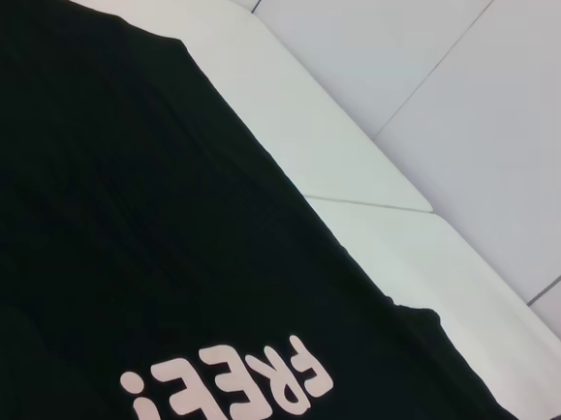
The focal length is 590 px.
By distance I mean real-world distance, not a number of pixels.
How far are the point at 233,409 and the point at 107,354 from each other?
3.20 inches

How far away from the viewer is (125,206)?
1.392ft

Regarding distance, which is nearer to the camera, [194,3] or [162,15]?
[162,15]

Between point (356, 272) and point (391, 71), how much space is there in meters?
0.555

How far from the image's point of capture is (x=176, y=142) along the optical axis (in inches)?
21.69

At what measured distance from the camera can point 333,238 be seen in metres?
0.609

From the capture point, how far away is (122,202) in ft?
1.397

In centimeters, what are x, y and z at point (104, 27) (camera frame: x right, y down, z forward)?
(-19.1, -19.8, 64.5)

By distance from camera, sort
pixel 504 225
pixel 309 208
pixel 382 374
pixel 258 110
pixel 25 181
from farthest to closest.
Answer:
1. pixel 504 225
2. pixel 258 110
3. pixel 309 208
4. pixel 382 374
5. pixel 25 181

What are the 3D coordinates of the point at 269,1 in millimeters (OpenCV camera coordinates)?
(-21, -413, 1180)

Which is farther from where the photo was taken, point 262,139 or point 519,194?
point 519,194

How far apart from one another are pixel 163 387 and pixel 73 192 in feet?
0.506

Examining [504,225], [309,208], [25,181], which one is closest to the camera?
[25,181]

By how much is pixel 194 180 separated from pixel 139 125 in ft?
0.237

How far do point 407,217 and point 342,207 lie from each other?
0.169m

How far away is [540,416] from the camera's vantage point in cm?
61.1

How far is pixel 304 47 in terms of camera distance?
1.134 metres

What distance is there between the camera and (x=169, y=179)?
49.2 centimetres

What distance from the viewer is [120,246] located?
38.7 cm

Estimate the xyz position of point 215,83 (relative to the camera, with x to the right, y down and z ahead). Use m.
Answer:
(-0.082, -0.159, 0.746)

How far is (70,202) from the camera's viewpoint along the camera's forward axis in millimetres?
388

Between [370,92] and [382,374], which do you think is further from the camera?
[370,92]

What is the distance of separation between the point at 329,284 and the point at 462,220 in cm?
49.2
